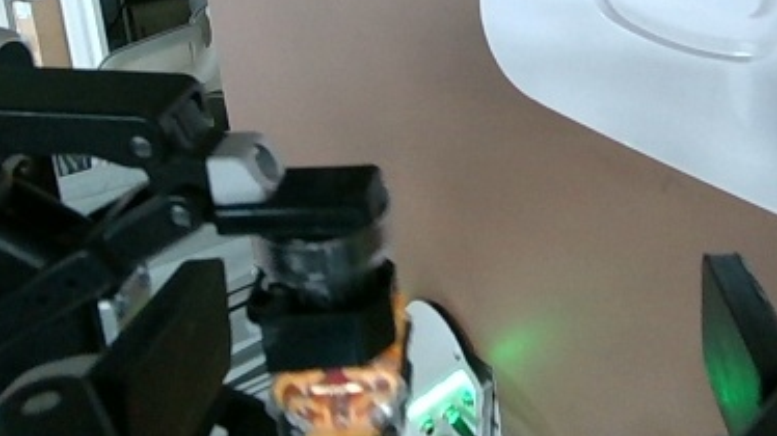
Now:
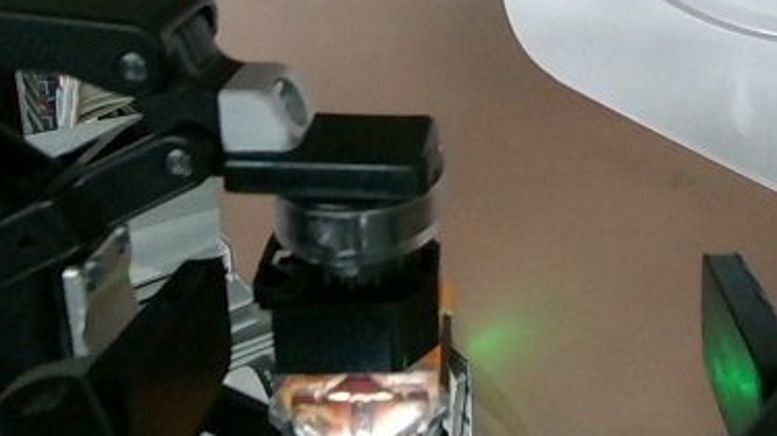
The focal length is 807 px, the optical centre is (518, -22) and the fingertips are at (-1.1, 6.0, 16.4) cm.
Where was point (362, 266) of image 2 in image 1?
[330, 286]
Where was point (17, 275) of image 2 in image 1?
[64, 308]
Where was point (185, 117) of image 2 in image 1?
[183, 181]
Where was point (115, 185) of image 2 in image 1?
[134, 236]
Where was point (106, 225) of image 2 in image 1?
[129, 266]
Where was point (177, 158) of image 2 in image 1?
[178, 213]
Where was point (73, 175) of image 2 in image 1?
[102, 229]
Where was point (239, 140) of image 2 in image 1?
[225, 195]
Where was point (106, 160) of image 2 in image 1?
[127, 216]
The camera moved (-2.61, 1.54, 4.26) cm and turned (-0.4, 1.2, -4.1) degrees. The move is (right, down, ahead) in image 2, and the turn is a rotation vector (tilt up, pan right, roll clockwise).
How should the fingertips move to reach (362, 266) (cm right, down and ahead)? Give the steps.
Same point in image 1: (330, 286)
Lens distortion: small
Without the rotation = (330, 286) rotated by (0.4, -1.2, 4.1) degrees = (291, 266)
Shift in x = 291 − 362 = -71 px
Pixels from centre = 291 − 518 = -227 px
Depth = (focal length × move right − pixels from centre × move ahead) ÷ shift = (807 × (-2.61) − (-227) × 4.26) ÷ (-71) = (-2106.27 − (-967.02)) ÷ (-71) = -1139.25 ÷ (-71) = 16.0 cm
Right of the camera = (x − centre x) × depth ÷ focal length = (362 − 518) × 16.0 ÷ 807 = -3.1 cm
Down from the camera = (y − centre y) × depth ÷ focal length = (266 − (-22)) × 16.0 ÷ 807 = 5.7 cm
From the fingertips = (right, down, depth) − fingertips = (-3.1, 5.7, 16.0) − (-1.1, 6.0, 16.4) = (-2.0, -0.3, -0.4) cm
Between the fingers? maybe
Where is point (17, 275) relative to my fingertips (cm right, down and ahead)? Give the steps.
Same point in image 1: (64, 308)
Lens distortion: small
Without the rotation = (64, 308) rotated by (0.4, -1.2, 4.1) degrees = (20, 271)
Shift in y = 271 − 275 = -4 px, too small to triangulate
Depth by eye ≈ 14.9 cm
Right of the camera ≈ -9.4 cm
Down from the camera ≈ 5.6 cm
From the fingertips = (right, down, depth) − fingertips = (-9.4, 5.6, 14.9) − (-1.1, 6.0, 16.4) = (-8.3, -0.4, -1.5) cm
Between the fingers? no
